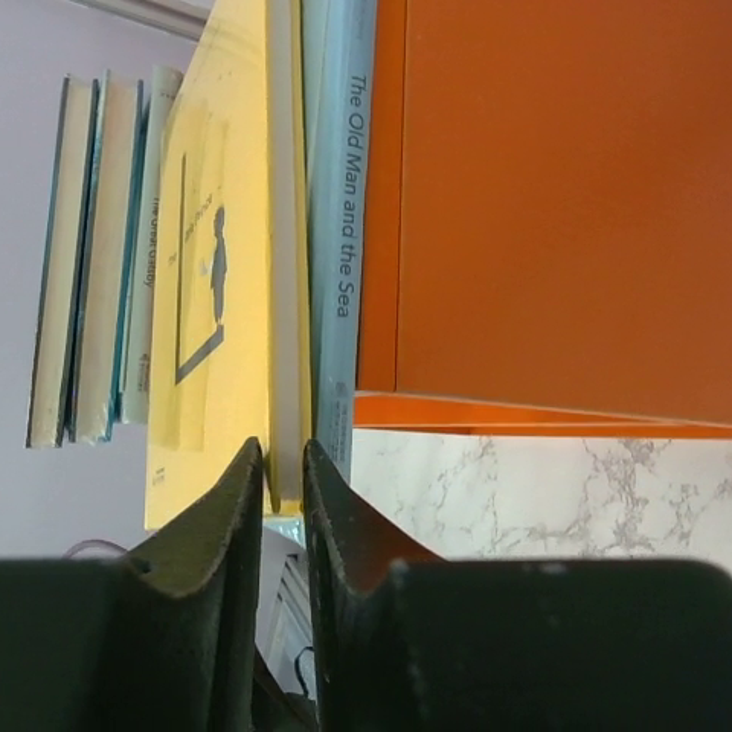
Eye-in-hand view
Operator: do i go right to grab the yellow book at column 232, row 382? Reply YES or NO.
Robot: NO
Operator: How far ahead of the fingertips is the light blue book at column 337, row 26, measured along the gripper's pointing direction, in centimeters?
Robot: 11 centimeters
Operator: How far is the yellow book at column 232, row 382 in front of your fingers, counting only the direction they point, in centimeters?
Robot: 4 centimeters
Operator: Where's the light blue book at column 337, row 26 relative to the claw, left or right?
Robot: right
